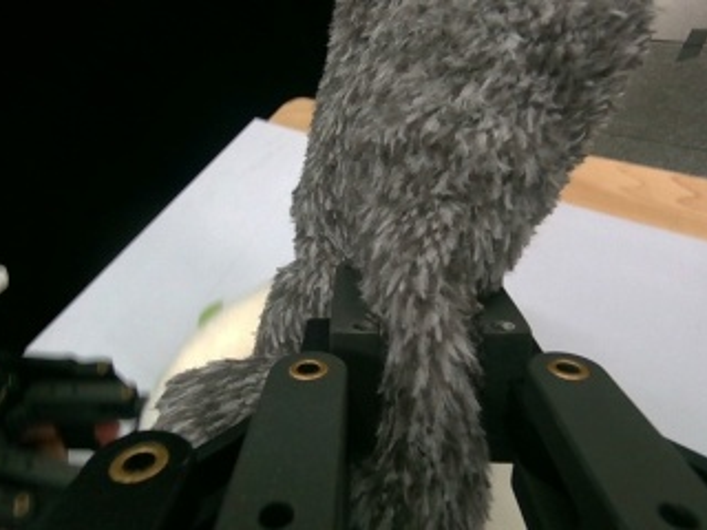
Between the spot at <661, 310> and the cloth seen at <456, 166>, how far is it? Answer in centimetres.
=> The actual distance between the cloth seen at <456, 166> and the spot at <661, 310> is close to 26.8 cm.
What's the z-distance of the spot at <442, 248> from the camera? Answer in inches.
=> The z-distance from the camera to the spot at <442, 248> is 3.1 in.
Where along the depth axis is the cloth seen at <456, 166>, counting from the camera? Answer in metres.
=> In this image, the depth of the cloth seen at <456, 166> is roughly 0.079 m.
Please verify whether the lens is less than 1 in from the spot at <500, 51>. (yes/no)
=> no
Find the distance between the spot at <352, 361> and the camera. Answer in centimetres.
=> The depth of the spot at <352, 361> is 7.8 cm.
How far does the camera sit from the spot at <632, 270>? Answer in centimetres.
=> Measured from the camera, the spot at <632, 270> is 30.4 cm away.
